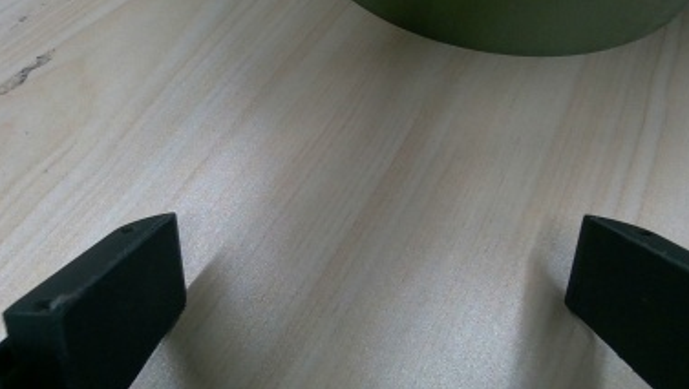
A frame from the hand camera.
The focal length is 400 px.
For the log: distance between the round olive-green bin seen at column 519, row 17 and the spot at pixel column 552, row 137 (centimeters)? Number only.
=> 3.8
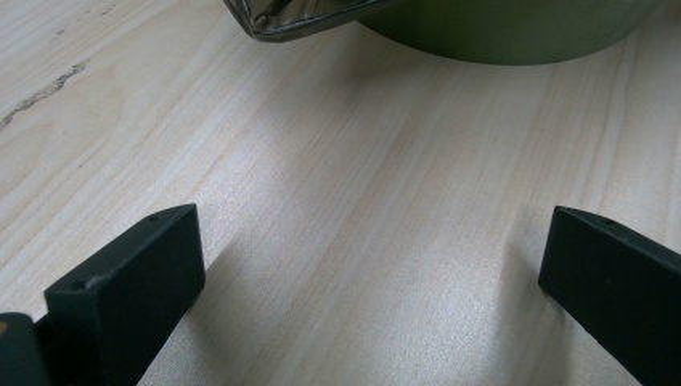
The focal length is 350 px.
For the log: distance between the green rounded container seen at column 514, row 31 and the spot at pixel column 334, row 41 (centimeters)? Number only.
=> 6.6
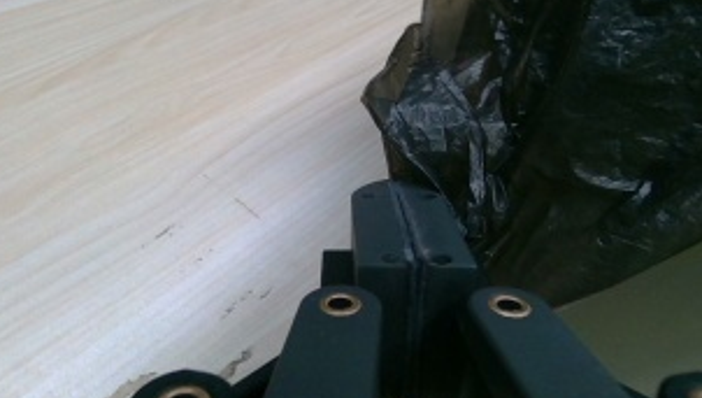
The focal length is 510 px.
For the log: distance between the spot at pixel column 682, row 96 and the spot at pixel column 412, row 303 (centimeters)? Number only.
=> 6.5
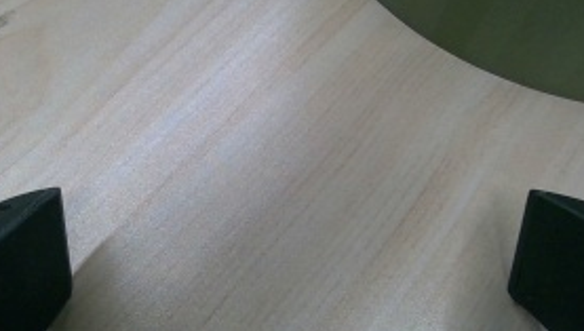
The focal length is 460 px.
For the log: distance between the spot at pixel column 329, row 32 and the spot at pixel column 270, row 81 (centimeters)? Number only.
=> 2.4
